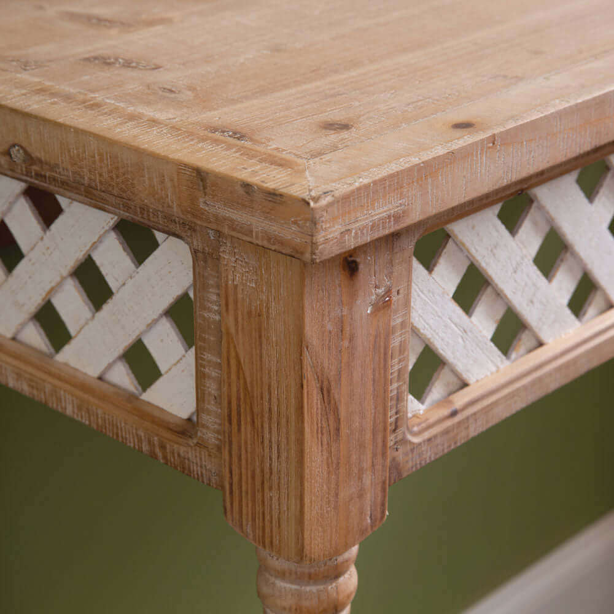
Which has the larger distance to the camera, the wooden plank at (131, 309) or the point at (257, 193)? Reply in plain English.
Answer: It's the wooden plank at (131, 309).
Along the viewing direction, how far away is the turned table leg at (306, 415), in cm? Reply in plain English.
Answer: 69.5 centimetres from the camera.
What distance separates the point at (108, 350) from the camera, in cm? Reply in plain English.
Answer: I'd estimate 81.0 centimetres.
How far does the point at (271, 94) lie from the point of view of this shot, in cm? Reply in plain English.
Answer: 75.9 centimetres, roughly.
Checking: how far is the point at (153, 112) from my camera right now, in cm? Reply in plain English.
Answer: That's 72.9 centimetres.
